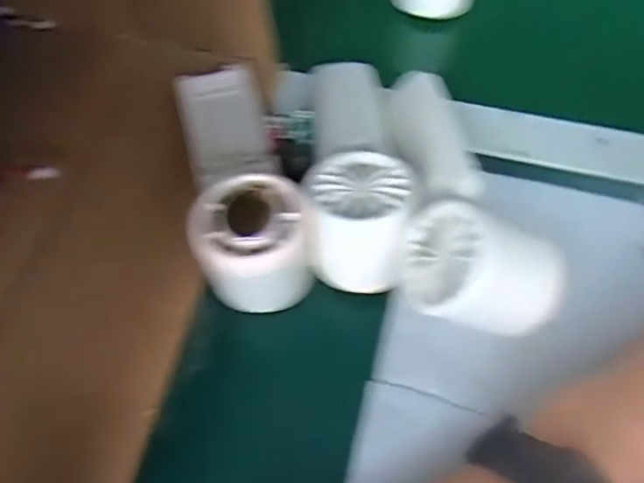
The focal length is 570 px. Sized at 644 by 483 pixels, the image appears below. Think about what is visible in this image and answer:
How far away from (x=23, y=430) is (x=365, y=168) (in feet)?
0.686

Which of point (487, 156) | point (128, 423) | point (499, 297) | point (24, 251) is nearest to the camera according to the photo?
point (499, 297)

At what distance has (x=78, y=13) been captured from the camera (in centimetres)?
41.6

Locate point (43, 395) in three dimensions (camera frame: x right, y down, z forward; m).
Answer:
(-0.139, 0.077, 0.286)

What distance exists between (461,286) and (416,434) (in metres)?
0.075

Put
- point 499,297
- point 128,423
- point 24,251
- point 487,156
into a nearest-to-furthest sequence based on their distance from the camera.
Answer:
point 499,297
point 128,423
point 24,251
point 487,156

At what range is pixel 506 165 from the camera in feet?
1.163

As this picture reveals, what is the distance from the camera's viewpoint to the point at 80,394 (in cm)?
28.5

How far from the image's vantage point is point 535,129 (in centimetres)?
37.7

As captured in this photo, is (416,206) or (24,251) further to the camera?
(24,251)

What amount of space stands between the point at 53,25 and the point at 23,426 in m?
0.285

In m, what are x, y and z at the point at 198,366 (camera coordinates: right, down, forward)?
(-0.063, 0.063, 0.291)

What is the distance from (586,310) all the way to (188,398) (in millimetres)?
202

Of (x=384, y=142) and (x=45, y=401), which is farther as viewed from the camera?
(x=384, y=142)

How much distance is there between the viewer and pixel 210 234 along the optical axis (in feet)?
0.895

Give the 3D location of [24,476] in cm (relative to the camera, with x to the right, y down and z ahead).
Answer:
(-13.5, 10.7, 26.1)

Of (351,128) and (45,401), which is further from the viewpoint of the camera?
(351,128)

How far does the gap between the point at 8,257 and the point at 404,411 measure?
230 millimetres

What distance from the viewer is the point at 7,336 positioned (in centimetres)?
30.1

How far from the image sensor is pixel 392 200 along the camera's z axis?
0.277 m

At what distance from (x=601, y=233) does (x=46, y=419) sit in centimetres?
30.6

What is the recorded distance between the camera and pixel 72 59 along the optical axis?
1.294 ft

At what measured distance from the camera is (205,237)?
27.2 centimetres
